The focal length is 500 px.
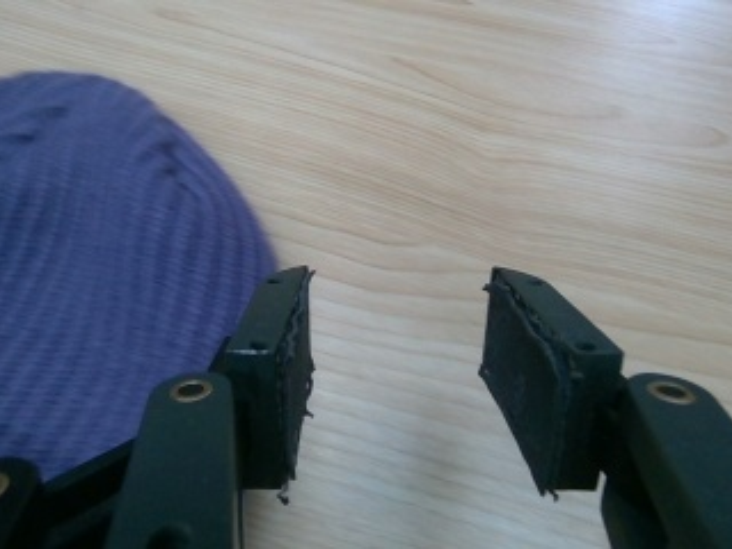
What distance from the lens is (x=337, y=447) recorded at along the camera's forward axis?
0.13 metres

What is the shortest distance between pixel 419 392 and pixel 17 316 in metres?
0.12

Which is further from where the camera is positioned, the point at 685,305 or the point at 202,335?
the point at 685,305

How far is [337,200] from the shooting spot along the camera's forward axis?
0.574 feet

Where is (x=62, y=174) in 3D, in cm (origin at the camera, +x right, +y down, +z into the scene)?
(-10.4, -3.4, 16.7)

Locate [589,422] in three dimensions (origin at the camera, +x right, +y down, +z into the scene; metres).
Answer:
(0.033, 0.022, 0.073)

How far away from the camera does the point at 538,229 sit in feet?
0.57

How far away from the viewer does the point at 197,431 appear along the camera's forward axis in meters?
0.06

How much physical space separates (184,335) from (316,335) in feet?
0.12

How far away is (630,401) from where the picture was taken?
0.223ft

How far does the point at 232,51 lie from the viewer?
21.6cm

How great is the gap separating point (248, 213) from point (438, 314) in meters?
0.07

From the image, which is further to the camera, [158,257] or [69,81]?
[69,81]

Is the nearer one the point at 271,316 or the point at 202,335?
the point at 271,316

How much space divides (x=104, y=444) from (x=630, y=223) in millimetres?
180

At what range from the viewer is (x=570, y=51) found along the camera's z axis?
0.23 metres

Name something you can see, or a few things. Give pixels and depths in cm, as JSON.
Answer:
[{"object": "purple knit", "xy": [44, 284], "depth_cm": 15.0}]

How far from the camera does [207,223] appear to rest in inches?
6.29
